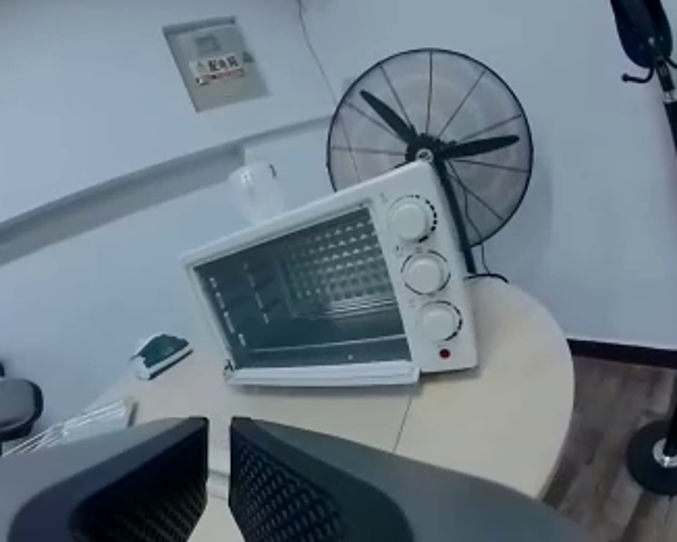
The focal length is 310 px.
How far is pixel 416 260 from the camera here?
37.1 cm

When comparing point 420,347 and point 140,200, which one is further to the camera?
point 140,200

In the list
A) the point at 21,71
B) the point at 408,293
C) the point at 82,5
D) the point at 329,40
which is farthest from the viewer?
the point at 329,40

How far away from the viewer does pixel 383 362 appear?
1.464 feet

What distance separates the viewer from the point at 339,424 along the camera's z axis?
38.7 cm

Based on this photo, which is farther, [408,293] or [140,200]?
[140,200]

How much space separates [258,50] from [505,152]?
4.439 ft

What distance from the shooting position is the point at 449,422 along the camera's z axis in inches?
13.53

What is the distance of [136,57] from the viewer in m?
1.140

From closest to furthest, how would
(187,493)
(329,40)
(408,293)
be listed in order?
1. (187,493)
2. (408,293)
3. (329,40)

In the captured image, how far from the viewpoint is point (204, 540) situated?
0.236 metres

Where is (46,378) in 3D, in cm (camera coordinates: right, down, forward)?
(-129.6, 53.1, 98.8)

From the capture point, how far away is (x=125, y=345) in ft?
4.011

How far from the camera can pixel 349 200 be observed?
0.376m

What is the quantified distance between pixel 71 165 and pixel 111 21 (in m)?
0.836

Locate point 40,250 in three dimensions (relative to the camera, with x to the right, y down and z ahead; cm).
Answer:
(-131.6, -9.8, 99.2)

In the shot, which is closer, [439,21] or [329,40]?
[439,21]

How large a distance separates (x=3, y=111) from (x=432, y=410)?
181.9cm

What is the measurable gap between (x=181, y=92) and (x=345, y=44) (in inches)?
37.53

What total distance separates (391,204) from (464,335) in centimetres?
17.4

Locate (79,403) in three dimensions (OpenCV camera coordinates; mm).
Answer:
(-1167, 662, 1078)

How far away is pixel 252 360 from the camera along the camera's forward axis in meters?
0.567

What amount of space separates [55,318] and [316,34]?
215.7 cm
